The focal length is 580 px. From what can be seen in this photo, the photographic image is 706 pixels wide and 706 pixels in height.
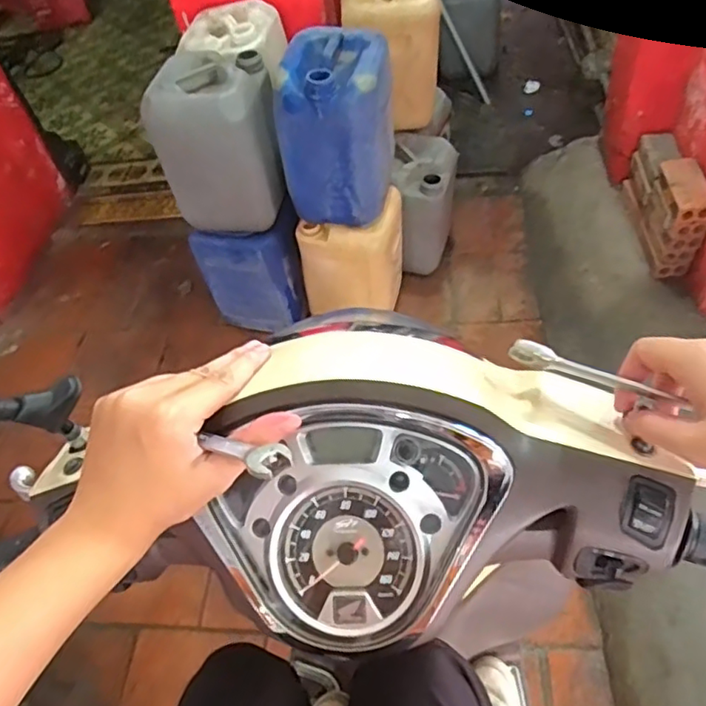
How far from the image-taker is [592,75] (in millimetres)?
2457

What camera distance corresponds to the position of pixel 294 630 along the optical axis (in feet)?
1.188

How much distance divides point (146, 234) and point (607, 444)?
1993 mm

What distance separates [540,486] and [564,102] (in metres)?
2.693

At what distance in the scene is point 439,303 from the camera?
1.902 metres

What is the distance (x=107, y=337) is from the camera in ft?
6.332

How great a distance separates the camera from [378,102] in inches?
50.78

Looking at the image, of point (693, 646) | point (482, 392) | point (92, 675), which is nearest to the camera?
point (482, 392)

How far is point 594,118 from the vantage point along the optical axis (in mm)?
2500

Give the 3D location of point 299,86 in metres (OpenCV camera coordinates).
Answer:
(-0.115, -0.570, 1.251)

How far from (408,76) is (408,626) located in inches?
61.13

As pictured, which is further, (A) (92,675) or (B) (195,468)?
(A) (92,675)

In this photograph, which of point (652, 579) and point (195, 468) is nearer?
point (195, 468)

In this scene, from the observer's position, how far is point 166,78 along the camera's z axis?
1350mm

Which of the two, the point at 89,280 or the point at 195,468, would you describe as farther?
the point at 89,280

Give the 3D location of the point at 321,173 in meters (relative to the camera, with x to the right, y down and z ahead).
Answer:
(-0.075, -0.428, 1.392)

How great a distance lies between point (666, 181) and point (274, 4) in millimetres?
1176

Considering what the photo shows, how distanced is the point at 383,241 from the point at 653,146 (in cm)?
93.0

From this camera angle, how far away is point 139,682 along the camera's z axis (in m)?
1.310

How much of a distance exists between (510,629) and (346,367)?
1.760 ft

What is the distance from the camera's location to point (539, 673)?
1193 mm

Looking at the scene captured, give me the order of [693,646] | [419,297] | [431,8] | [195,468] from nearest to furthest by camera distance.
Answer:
1. [195,468]
2. [693,646]
3. [431,8]
4. [419,297]

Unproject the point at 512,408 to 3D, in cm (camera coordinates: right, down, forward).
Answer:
(10.2, 3.5, 37.3)
